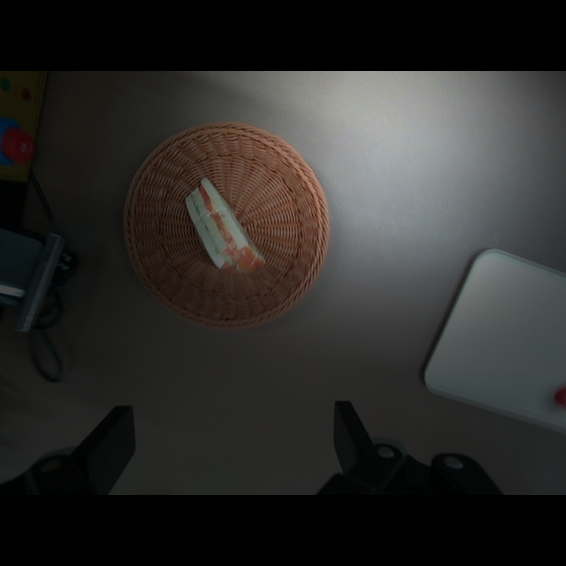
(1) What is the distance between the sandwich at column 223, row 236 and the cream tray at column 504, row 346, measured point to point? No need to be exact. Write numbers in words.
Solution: Five hundred thirty millimetres.
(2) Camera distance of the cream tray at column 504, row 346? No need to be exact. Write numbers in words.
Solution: Six hundred nine millimetres.
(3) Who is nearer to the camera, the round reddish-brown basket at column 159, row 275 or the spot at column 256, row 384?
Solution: The round reddish-brown basket at column 159, row 275.
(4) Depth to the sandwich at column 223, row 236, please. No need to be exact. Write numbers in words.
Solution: Four hundred thirty-four millimetres.
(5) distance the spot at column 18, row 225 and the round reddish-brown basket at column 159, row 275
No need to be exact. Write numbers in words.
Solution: Two hundred thirty-six millimetres.
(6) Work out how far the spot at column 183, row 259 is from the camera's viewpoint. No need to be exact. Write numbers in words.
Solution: Five hundred forty millimetres.
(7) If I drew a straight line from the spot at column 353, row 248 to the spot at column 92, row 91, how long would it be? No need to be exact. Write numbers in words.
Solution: Four hundred fifty-four millimetres.
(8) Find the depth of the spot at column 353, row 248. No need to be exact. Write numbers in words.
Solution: Five hundred sixty-two millimetres.
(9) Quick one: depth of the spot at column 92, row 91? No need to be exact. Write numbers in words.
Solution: Four hundred ninety-six millimetres.
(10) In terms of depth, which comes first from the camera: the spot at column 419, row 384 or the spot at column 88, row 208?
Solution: The spot at column 88, row 208.
